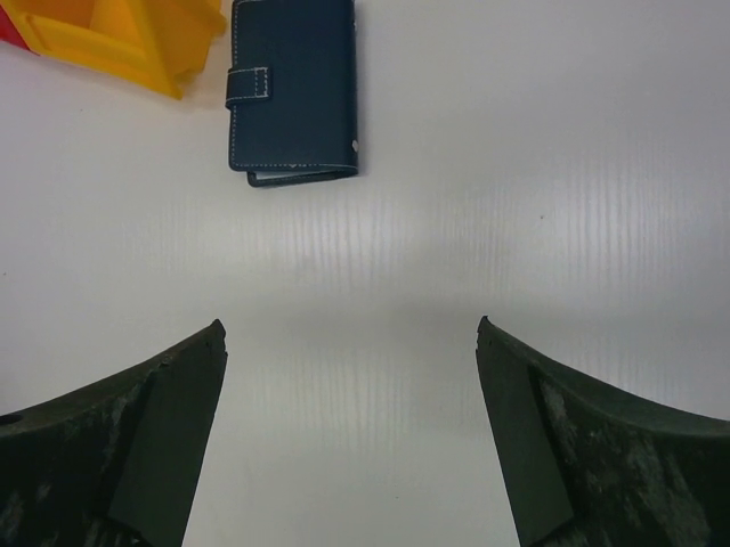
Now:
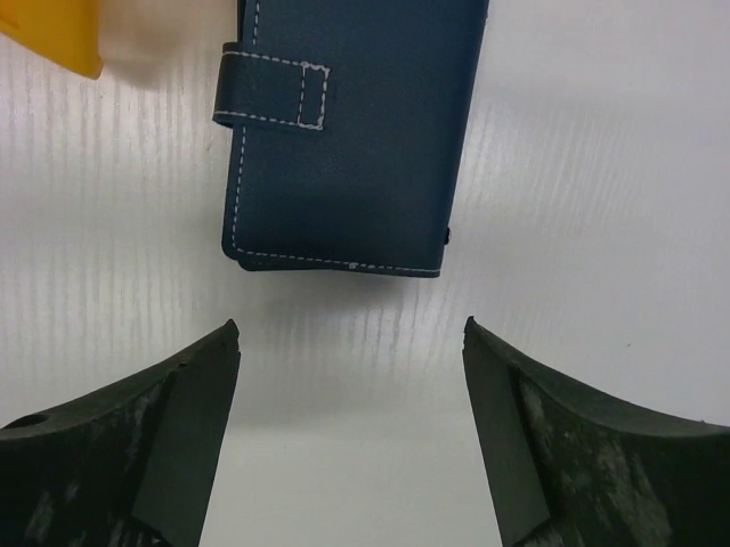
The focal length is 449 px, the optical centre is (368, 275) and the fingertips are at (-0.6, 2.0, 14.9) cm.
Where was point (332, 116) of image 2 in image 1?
[273, 88]
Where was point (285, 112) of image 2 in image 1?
[250, 92]
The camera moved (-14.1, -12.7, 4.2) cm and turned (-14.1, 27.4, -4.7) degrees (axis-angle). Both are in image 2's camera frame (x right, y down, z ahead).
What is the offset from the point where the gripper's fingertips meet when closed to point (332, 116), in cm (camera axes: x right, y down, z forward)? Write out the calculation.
In image 1: (273, 88)
Lens distortion: small
Corrected for the turn = (273, 88) rotated by (14.1, -27.4, 4.7) degrees = (-17, -167)
Disparity in x = -17 - 332 = -349 px
Pixels from centre = -17 - 368 = -385 px
Depth = (focal length · move right - pixels from centre · move ahead) / disparity = (449 · (-14.1) - (-385) · 4.2) / (-349) = (-6330.9 - (-1617)) / (-349) = -4713.9 / (-349) = 13.5 cm
Right of the camera = (x - centre x) · depth / focal length = (332 - 368) · 13.5 / 449 = -1.1 cm
Down from the camera = (y - centre y) · depth / focal length = (116 - 275) · 13.5 / 449 = -4.8 cm
From the fingertips = (right, down, depth) - fingertips = (-1.1, -4.8, 13.5) - (-0.6, 2.0, 14.9) = (-0.5, -6.8, -1.4) cm
Between the fingers? no
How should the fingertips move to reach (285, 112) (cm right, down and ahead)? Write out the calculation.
In image 1: (250, 92)
Lens distortion: small
Corrected for the turn = (250, 92) rotated by (14.1, -27.4, 4.7) degrees = (-63, -177)
Disparity in x = -63 - 285 = -348 px
Pixels from centre = -63 - 368 = -431 px
Depth = (focal length · move right - pixels from centre · move ahead) / disparity = (449 · (-14.1) - (-431) · 4.2) / (-348) = (-6330.9 - (-1810.2)) / (-348) = -4520.7 / (-348) = 13.0 cm
Right of the camera = (x - centre x) · depth / focal length = (285 - 368) · 13.0 / 449 = -2.4 cm
Down from the camera = (y - centre y) · depth / focal length = (112 - 275) · 13.0 / 449 = -4.7 cm
From the fingertips = (right, down, depth) - fingertips = (-2.4, -4.7, 13.0) - (-0.6, 2.0, 14.9) = (-1.8, -6.7, -1.9) cm
Between the fingers? no
